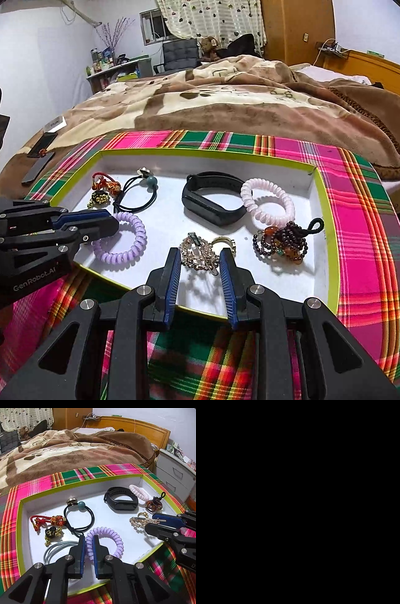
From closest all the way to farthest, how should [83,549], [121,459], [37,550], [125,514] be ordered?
[83,549]
[37,550]
[125,514]
[121,459]

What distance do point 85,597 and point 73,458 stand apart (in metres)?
0.557

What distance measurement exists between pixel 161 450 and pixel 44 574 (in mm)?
930

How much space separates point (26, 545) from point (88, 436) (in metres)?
1.137

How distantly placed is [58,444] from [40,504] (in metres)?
0.779

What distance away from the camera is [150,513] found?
18.2 centimetres

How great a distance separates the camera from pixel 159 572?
0.342 feet

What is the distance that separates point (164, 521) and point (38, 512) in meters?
0.214

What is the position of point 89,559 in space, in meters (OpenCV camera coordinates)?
(-0.010, 0.069, 0.114)

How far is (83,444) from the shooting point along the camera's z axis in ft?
2.348

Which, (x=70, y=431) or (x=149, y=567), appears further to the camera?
(x=70, y=431)

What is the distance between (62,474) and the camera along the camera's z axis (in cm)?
24.5

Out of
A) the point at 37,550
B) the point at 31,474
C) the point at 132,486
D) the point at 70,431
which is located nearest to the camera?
the point at 37,550

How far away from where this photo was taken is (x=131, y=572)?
63mm

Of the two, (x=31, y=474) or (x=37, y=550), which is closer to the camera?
(x=37, y=550)

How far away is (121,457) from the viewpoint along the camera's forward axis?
548 mm

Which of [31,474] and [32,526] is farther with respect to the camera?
[31,474]

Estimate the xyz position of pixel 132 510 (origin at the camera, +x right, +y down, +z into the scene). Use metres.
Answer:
(0.066, 0.008, 0.180)

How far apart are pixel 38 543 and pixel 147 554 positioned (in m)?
0.148

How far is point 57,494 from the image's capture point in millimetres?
161

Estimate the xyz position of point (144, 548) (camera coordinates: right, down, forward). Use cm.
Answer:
(7.3, 6.4, 13.1)

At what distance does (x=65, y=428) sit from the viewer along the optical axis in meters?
1.319

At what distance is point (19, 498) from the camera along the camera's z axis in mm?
173
